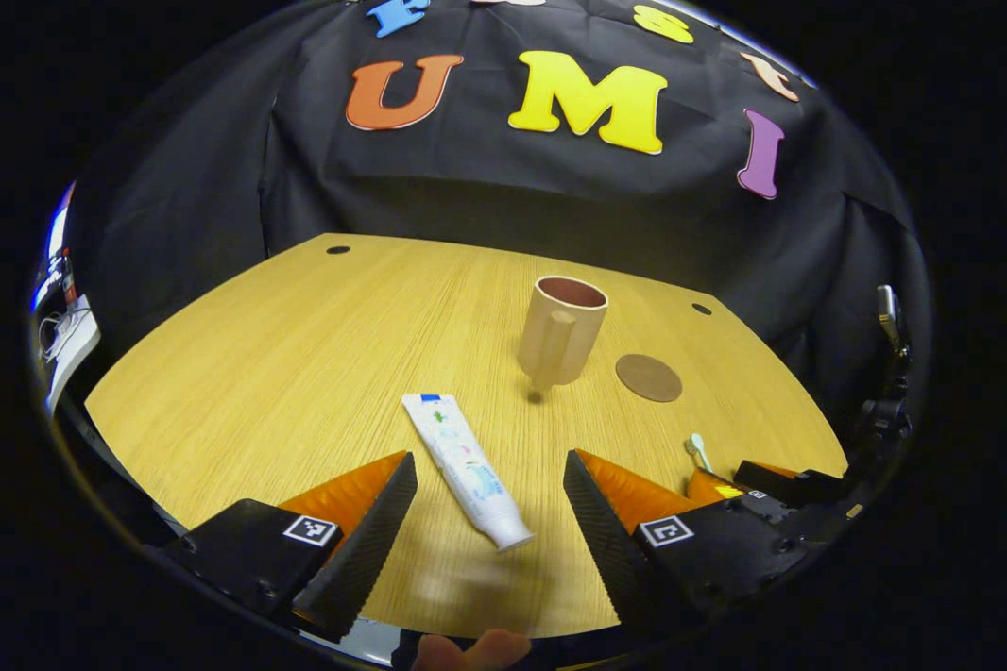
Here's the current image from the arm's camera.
Any idea how wide the cup is?
Answer: About 2.7 inches
Check which of the coaster and the toothpaste is farther from the camera.
Answer: The coaster
What's the range from the camera to the cup?
Answer: About 9.2 inches
